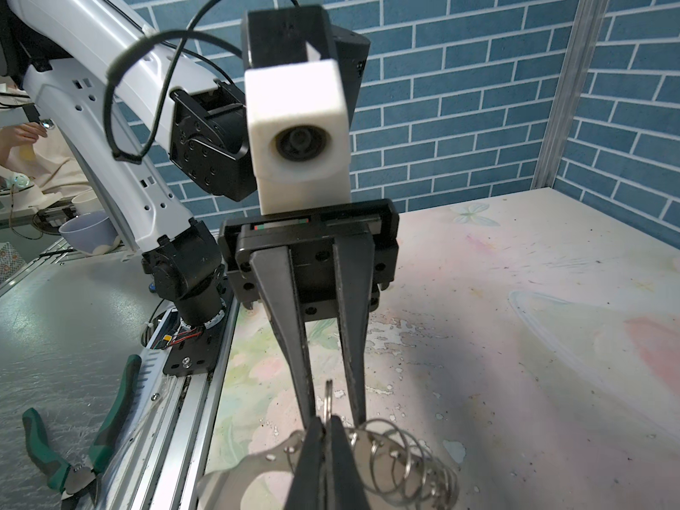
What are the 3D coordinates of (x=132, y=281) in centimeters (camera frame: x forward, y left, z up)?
(56.6, 43.0, -5.2)

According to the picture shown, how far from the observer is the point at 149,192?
0.325m

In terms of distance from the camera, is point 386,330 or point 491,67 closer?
point 386,330

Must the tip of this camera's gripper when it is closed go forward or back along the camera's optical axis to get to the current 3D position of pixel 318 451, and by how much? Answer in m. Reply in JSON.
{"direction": "back", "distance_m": 0.017}

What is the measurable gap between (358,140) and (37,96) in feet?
1.723

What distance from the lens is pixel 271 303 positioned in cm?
12.2

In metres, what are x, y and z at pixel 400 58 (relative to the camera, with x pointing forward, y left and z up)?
(0.594, -0.119, 0.363)

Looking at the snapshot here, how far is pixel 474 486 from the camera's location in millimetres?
253

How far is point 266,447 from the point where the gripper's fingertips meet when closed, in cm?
25.4

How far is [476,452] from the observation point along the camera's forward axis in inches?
10.82

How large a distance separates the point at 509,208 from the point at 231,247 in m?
0.662

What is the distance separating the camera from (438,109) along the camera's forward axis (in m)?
0.652

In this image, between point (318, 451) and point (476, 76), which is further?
point (476, 76)

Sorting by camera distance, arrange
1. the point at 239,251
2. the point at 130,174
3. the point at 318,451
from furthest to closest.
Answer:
the point at 130,174 > the point at 239,251 > the point at 318,451

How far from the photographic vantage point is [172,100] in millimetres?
205

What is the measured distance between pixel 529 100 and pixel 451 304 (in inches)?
20.36

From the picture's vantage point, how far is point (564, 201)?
656mm

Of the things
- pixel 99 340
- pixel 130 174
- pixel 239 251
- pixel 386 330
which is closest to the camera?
pixel 239 251

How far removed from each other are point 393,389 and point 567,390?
0.182 meters

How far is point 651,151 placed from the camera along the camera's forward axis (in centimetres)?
54.4

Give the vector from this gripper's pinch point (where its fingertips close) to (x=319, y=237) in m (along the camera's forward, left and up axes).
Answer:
(0.050, 0.003, 0.062)

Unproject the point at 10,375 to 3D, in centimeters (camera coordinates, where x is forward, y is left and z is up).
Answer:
(39.5, 49.8, -17.0)

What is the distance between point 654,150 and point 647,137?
0.079 ft

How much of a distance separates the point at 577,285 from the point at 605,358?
129mm

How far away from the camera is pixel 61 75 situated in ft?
0.878

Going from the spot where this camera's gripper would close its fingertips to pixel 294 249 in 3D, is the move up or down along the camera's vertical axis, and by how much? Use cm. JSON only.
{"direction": "up", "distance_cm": 5.6}

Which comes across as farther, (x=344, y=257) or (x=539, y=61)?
(x=539, y=61)
